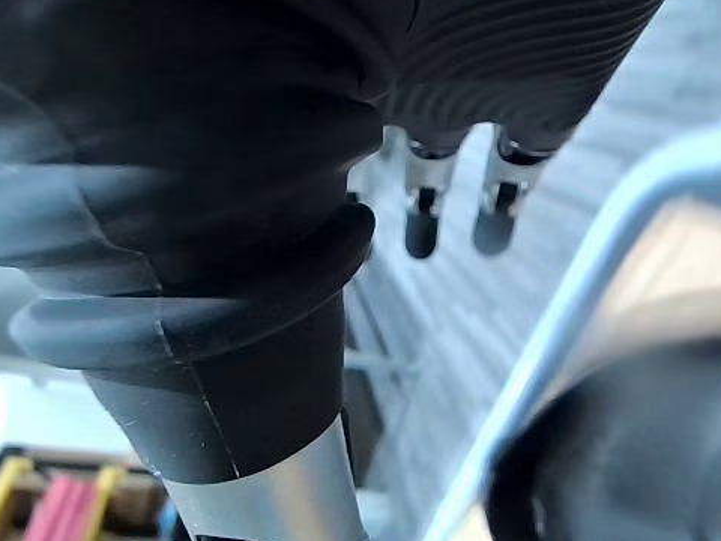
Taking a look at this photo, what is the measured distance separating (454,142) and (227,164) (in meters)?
0.075

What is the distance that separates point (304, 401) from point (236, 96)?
5.0cm

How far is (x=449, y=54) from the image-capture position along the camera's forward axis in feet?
0.248

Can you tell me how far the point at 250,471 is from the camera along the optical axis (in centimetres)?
7.9

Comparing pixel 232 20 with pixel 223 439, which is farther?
pixel 223 439

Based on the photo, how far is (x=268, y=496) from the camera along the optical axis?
82 mm

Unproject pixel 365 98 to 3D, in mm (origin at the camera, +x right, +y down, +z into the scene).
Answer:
(1, -25, 67)

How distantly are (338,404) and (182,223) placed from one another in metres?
0.048

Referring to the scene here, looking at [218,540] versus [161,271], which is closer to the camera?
[161,271]

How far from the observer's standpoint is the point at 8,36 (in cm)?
4.5

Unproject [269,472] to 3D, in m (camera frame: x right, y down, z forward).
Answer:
(-0.016, 0.037, 0.080)

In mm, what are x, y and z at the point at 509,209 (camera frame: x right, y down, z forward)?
(53, -21, 161)

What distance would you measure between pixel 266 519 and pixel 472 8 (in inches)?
3.62

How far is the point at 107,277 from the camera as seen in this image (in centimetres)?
6.1

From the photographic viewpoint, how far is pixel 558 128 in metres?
0.105

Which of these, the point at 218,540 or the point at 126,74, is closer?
the point at 126,74

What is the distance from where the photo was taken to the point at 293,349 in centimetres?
7.4

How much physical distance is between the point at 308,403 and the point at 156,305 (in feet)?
0.105

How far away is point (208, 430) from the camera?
74 mm

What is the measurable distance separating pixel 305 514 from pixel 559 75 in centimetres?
9.5

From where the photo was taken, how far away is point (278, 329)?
0.223 feet
